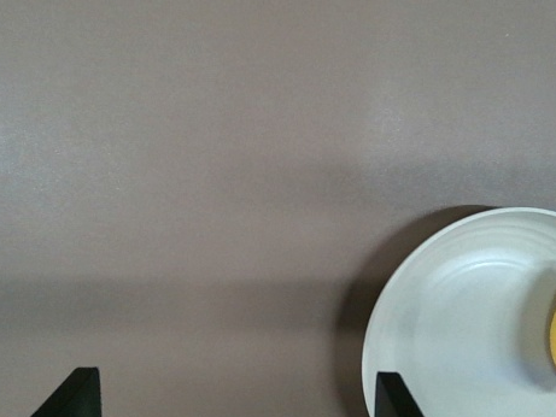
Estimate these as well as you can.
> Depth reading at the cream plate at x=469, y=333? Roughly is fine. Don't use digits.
Thirteen inches.
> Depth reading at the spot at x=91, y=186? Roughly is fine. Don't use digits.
Eleven inches.
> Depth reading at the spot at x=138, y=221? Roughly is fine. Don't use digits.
Eleven inches.
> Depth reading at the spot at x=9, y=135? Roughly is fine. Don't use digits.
Eleven inches.
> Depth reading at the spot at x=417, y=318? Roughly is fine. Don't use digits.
Twelve inches.
